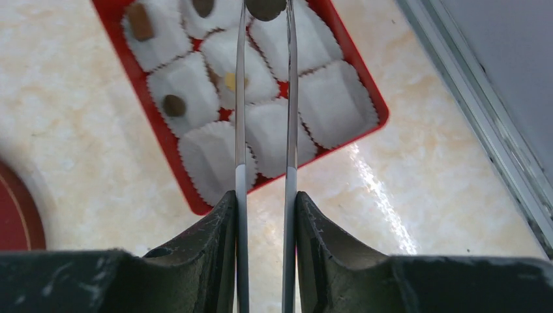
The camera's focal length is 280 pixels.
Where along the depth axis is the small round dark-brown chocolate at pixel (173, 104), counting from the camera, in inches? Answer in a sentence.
The range from the camera to the small round dark-brown chocolate at pixel (173, 104) is 12.1 in.
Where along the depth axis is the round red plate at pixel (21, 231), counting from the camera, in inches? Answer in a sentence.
The range from the camera to the round red plate at pixel (21, 231) is 13.6 in.
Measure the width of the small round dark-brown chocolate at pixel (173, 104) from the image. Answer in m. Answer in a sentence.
Edge to edge, the small round dark-brown chocolate at pixel (173, 104) spans 0.023 m.
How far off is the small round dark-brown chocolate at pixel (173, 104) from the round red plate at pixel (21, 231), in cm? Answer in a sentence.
As the crow flies, the round red plate at pixel (21, 231) to the small round dark-brown chocolate at pixel (173, 104) is 25.6 cm.
